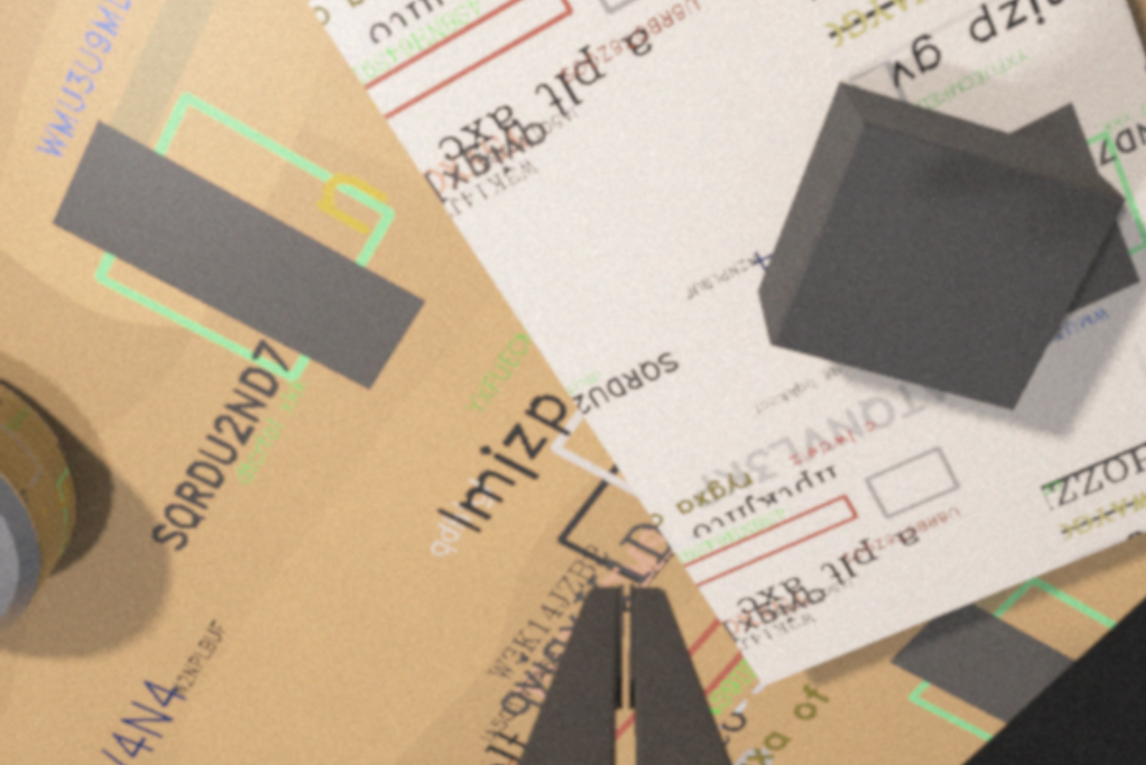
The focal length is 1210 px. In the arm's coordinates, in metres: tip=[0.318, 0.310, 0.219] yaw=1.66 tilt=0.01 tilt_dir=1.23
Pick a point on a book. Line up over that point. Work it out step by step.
Book: at (676, 183)
Where the gripper would land: (622, 219)
Error right in the image: about 0.012 m
Error up in the image: about 0.009 m
Image right, in the arm's axes = (cos(yaw), sin(yaw)) = (cos(1.66), sin(1.66)) = (-0.089, 0.996)
Image up, in the arm's axes = (-sin(yaw), cos(yaw)) = (-0.996, -0.089)
Move = error right * image right + error up * image up = 0.012 * (-0.089, 0.996) + 0.009 * (-0.996, -0.089) = (-0.010, 0.011) m
New position = tip + move = (0.318, 0.310) + (-0.010, 0.011) = (0.308, 0.321) m
Distance to move = sqrt((-0.010)^2 + 0.011^2) = 0.015 m
Lined up already (within 0.02 m)? 0.015 < 0.02, so yes
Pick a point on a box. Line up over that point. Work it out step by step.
Box: at (932, 248)
Where the gripper would land: (622, 219)
Error right in the image: about 0.066 m
Error up in the image: about 0.006 m (as if seen from straight overhead; perspective puts the point's pixel below the landing spot)
Image right, in the arm's axes = (cos(yaw), sin(yaw)) = (cos(1.66), sin(1.66)) = (-0.089, 0.996)
Image up, in the arm's axes = (-sin(yaw), cos(yaw)) = (-0.996, -0.089)
Move = error right * image right + error up * image up = 0.066 * (-0.089, 0.996) + 0.006 * (-0.996, -0.089) = (-0.012, 0.065) m
New position = tip + move = (0.318, 0.310) + (-0.012, 0.065) = (0.306, 0.375) m
Distance to move = sqrt((-0.012)^2 + 0.065^2) = 0.066 m
Lined up already (within 0.02 m)? 0.066 >= 0.02, so no
